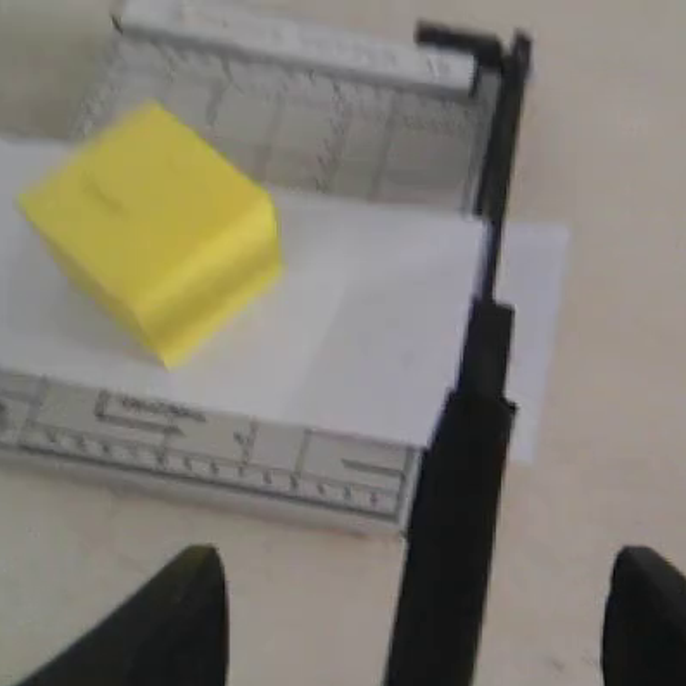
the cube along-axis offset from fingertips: 7.4 inches
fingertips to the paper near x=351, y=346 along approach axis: 8.7 inches
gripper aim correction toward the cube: Left 3.5 inches and up 1.0 inches
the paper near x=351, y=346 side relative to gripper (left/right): Left
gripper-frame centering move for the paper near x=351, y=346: Left 1.0 inches and down 1.2 inches
